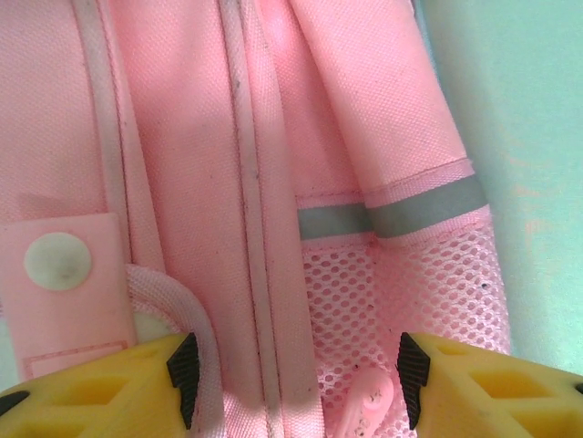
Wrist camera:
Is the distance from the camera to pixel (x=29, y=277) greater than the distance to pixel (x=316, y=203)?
no

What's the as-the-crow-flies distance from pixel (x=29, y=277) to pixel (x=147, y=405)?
roughly 3.8 centimeters

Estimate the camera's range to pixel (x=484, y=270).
roughly 9.7 centimeters

